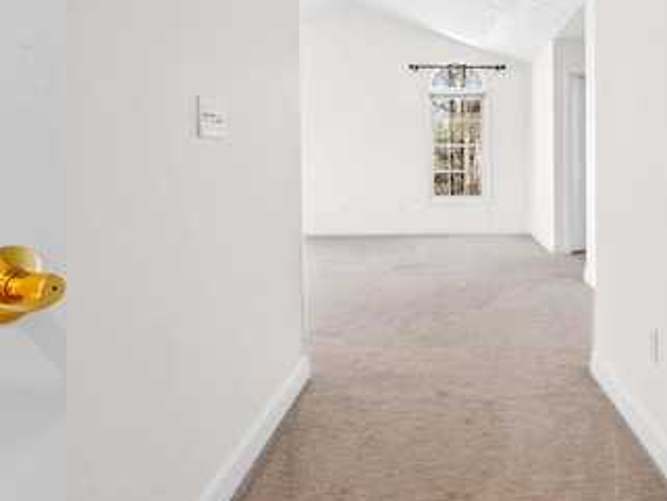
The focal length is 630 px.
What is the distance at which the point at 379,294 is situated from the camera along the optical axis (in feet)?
16.0

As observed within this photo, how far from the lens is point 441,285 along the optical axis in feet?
16.7

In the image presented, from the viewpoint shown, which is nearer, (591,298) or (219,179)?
(219,179)

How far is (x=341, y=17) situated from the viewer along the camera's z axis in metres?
8.76

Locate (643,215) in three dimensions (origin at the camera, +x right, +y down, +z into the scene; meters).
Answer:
(1.06, -0.11, 1.98)

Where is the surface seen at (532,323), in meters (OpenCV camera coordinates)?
(1.23, 0.45, 3.76)

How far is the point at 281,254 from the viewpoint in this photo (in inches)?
102

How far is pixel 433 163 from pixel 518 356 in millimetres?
5966

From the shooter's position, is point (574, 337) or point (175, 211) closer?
point (175, 211)

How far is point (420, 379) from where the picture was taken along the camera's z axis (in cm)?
290

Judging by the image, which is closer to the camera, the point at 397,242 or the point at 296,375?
the point at 296,375

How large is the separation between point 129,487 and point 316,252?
598 centimetres

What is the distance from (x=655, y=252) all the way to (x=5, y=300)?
1842 millimetres

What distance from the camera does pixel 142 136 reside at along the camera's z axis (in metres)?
1.46

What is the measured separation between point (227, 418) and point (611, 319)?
1.53m

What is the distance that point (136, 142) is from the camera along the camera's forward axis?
1431 mm

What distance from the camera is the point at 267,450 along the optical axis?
2.30 metres

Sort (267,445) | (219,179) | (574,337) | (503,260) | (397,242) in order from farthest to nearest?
(397,242) > (503,260) > (574,337) > (267,445) > (219,179)

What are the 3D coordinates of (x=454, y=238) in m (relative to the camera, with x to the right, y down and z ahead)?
(1.64, -0.17, 8.33)

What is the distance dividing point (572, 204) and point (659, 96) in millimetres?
5158

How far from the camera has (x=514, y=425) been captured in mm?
2323

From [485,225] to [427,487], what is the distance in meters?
7.04

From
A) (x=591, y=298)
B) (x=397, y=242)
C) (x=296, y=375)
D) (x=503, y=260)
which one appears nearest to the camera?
(x=296, y=375)
